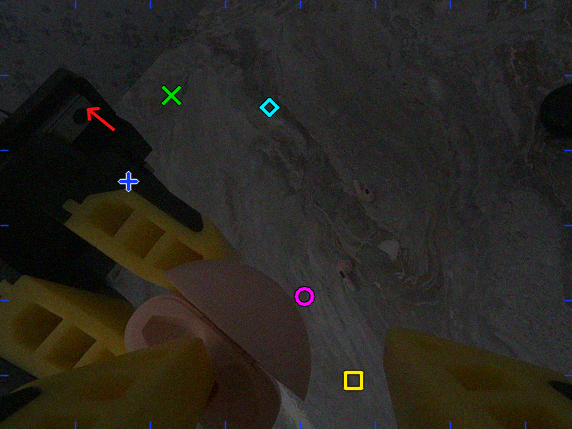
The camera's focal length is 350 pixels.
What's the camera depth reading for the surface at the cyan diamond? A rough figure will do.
46 centimetres
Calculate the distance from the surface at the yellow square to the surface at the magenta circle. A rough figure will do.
9 centimetres
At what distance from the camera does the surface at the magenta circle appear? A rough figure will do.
36 centimetres
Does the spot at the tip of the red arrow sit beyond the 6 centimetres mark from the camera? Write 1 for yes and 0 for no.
1
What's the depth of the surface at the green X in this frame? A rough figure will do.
56 centimetres
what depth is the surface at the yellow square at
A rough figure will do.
31 centimetres
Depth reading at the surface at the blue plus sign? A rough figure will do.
11 centimetres
